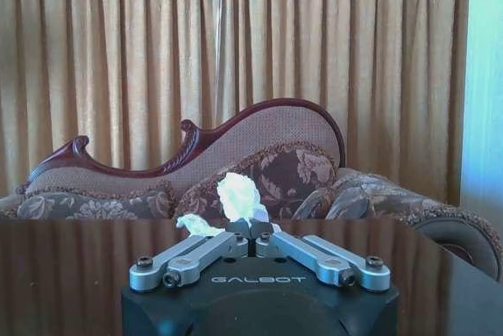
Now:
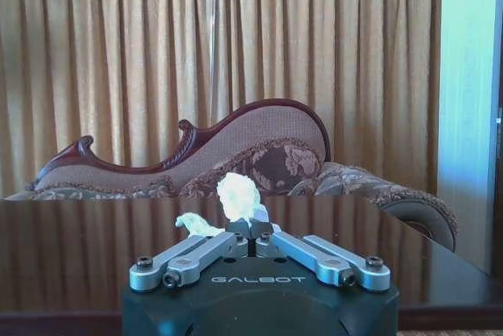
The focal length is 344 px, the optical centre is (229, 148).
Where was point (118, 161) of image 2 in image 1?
[117, 164]
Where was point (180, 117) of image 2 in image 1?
[182, 118]
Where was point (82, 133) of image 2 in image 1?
[79, 133]
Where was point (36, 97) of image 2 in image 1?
[31, 94]
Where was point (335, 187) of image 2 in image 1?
[358, 201]
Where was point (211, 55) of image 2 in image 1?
[217, 51]
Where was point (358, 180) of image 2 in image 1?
[381, 191]
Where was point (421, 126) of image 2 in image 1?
[441, 130]
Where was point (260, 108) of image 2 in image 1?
[269, 108]
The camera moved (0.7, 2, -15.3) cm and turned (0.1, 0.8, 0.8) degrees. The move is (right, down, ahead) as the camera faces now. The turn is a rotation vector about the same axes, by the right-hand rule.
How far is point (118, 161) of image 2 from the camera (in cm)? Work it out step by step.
Match in image 1: (117, 164)
Lens distortion: small
Without the rotation = (117, 164) rotated by (-0.1, -0.8, -0.8) degrees = (112, 166)
Shift in x = 112 − 118 = -6 px, too small to triangulate
Estimated depth ≈ 245.6 cm
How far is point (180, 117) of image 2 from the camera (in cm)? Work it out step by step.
Match in image 1: (182, 118)
Lens distortion: small
Without the rotation = (182, 118) rotated by (-0.1, -0.8, -0.8) degrees = (177, 119)
Shift in x = 177 − 180 = -3 px, too small to triangulate
Estimated depth ≈ 244.4 cm
